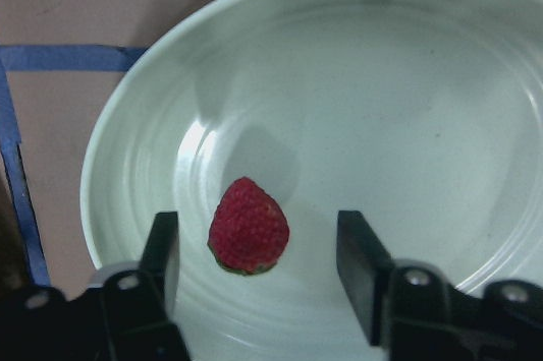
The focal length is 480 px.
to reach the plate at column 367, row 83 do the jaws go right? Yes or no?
Yes
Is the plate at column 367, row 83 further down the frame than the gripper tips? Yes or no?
No
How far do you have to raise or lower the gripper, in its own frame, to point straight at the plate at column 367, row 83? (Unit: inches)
Up 1.9 in
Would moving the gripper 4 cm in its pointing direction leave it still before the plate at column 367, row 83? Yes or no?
No
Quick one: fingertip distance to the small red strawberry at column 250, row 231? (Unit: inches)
About 0.5 in
